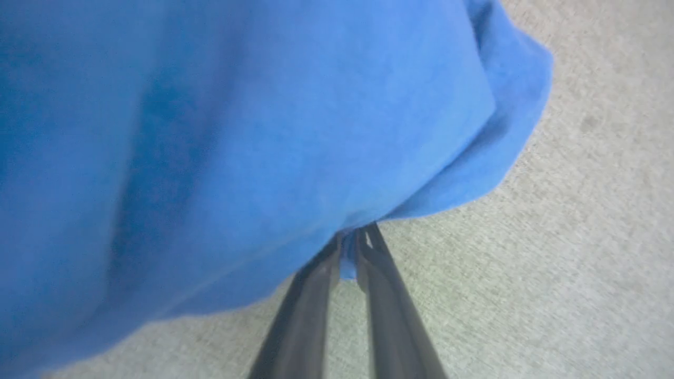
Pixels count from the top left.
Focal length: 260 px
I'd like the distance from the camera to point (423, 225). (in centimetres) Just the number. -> 10.2
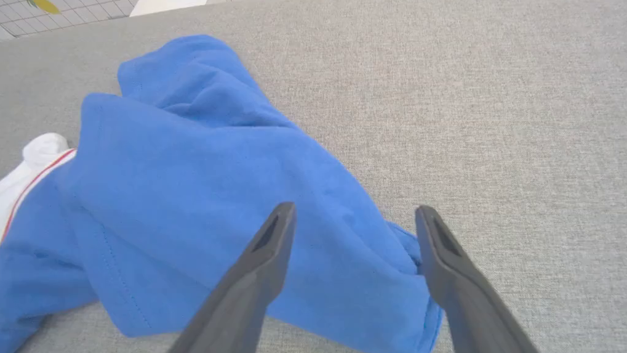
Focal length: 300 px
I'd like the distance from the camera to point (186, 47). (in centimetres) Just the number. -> 27.2
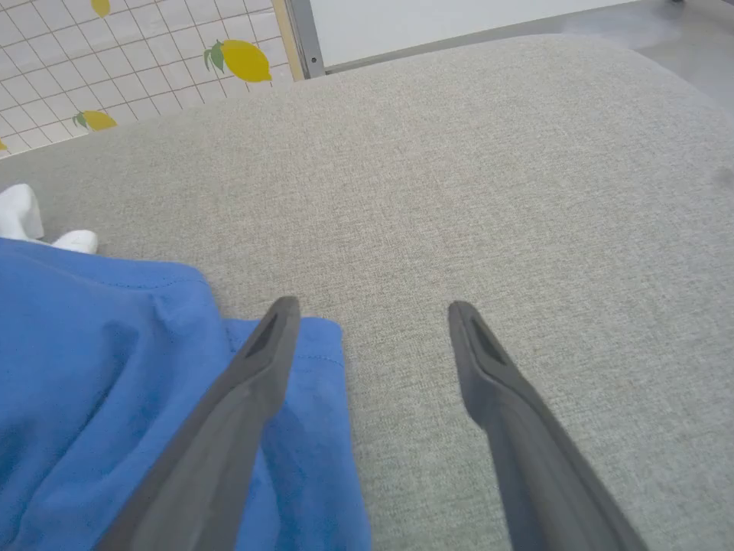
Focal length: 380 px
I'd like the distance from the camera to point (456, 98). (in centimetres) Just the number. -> 26.6
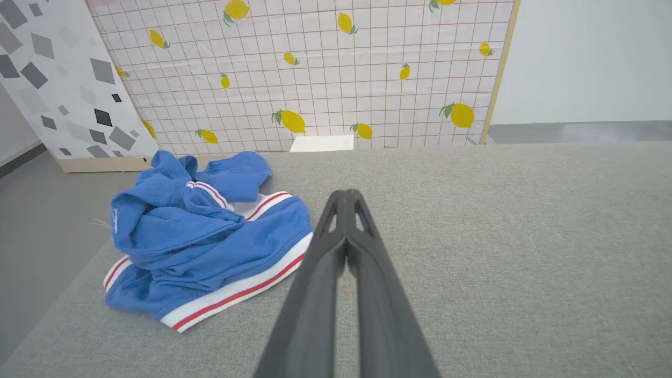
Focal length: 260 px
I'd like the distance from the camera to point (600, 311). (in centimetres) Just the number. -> 19.5
